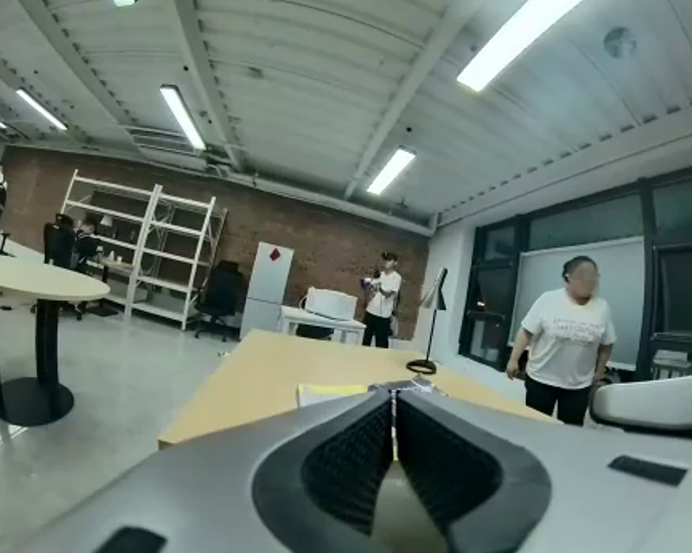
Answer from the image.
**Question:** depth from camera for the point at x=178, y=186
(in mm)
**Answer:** ~3904mm

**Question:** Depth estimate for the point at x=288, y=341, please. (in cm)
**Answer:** ~121.1cm

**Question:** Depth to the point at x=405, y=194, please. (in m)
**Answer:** ~3.870m

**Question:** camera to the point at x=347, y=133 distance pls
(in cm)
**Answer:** ~264.7cm

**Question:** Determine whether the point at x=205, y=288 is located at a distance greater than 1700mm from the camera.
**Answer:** Yes

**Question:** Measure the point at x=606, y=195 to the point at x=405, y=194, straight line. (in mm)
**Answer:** ~2923mm

